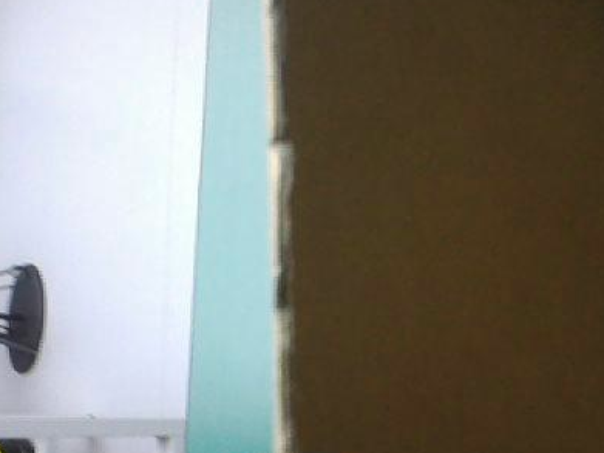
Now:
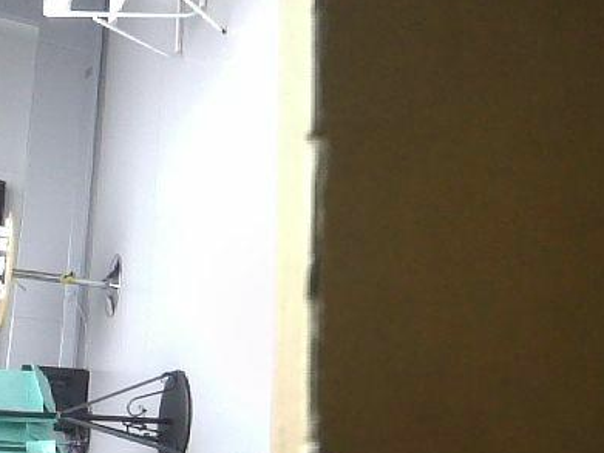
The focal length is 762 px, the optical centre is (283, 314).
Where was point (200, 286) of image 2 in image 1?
[55, 175]
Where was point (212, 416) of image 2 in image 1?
[69, 312]
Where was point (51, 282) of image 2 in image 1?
out of view
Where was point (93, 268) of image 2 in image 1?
out of view
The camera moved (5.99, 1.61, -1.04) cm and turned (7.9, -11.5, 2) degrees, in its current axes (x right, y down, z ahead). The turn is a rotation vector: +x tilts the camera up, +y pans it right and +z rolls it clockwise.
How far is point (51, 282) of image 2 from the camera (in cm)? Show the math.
Match in image 1: out of view, so can't triangulate
Depth by eye ≈ 419.7 cm
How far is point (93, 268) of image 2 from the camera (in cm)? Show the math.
Match in image 1: out of view, so can't triangulate
Depth by eye ≈ 428.6 cm
